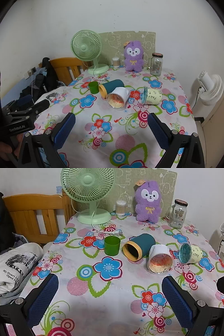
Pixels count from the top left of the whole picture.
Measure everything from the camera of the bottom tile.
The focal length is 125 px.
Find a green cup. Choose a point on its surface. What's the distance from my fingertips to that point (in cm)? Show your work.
Where the fingertips would meet: at (109, 271), depth ~ 13.1 cm
Green cup: at (112, 245), depth ~ 38.0 cm
Forward = object depth - fingertip depth = 38.0 - 13.1 = 24.9 cm
Right of the fingertips ~ 0.9 cm
Down from the fingertips ~ -1.4 cm
Total distance = sqrt(forward**2 + right**2 + down**2) = sqrt(24.9**2 + 0.9**2 + (-1.4)**2) = 25.0 cm
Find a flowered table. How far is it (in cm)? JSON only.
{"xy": [108, 300], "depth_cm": 26.9}
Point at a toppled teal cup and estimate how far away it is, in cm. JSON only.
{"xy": [138, 246], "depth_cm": 35.8}
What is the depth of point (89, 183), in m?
0.434
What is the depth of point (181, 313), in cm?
6.6
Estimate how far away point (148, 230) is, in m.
0.557
